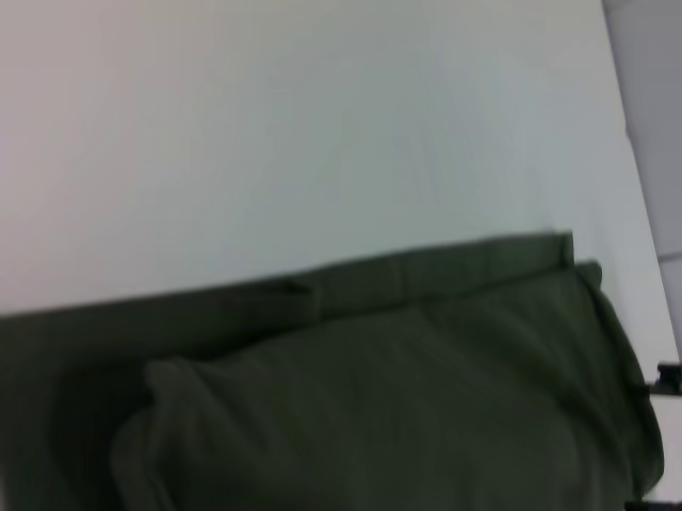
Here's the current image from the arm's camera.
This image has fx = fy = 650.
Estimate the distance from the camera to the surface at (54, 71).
That's 0.235 meters.
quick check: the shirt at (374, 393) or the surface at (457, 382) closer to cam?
The shirt at (374, 393) is closer to the camera.
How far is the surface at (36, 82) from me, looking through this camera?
It's about 0.229 meters away.
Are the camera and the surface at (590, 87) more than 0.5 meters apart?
yep
